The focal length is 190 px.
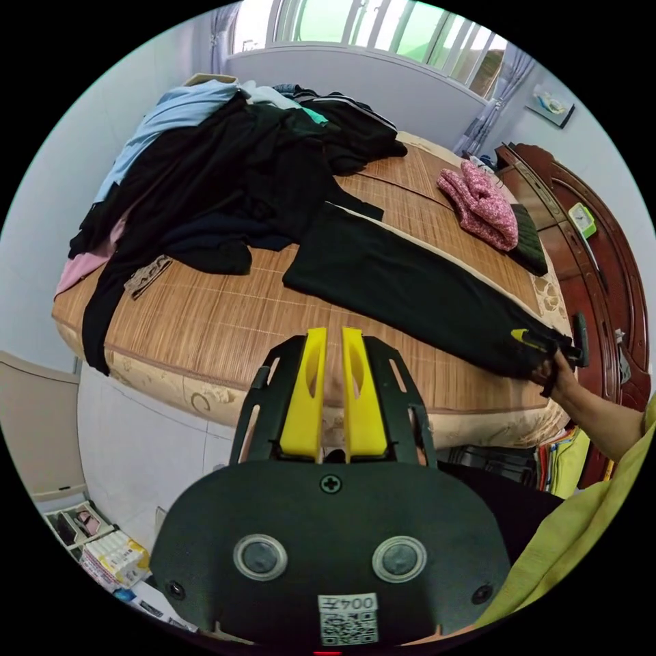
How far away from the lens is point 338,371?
430mm

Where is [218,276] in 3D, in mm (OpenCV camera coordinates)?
(-303, -154, 453)

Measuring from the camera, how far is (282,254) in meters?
0.502

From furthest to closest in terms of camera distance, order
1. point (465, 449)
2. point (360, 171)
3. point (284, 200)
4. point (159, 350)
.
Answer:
point (465, 449)
point (360, 171)
point (284, 200)
point (159, 350)

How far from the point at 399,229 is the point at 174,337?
0.767 meters

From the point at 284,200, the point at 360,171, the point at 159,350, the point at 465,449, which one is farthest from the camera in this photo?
the point at 465,449

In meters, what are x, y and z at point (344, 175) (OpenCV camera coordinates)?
(0.058, -0.658, 0.643)

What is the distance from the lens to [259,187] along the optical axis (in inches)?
16.10

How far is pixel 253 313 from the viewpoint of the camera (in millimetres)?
442

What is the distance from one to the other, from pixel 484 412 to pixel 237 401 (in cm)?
68.8

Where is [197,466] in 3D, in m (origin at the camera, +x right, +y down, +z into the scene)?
(-0.824, 0.820, 0.842)

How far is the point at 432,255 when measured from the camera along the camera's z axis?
1.793ft

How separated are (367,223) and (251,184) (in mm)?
355

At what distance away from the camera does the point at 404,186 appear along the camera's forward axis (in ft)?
2.227

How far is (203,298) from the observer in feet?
1.409

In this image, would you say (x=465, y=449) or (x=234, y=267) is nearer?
(x=234, y=267)

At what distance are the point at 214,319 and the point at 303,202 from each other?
421 mm

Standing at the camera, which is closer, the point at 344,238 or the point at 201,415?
the point at 201,415

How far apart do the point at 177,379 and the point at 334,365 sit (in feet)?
1.276

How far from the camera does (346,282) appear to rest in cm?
48.2

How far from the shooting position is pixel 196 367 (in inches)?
15.01

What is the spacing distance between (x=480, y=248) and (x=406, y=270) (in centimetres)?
52.2

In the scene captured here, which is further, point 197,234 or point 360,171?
point 360,171
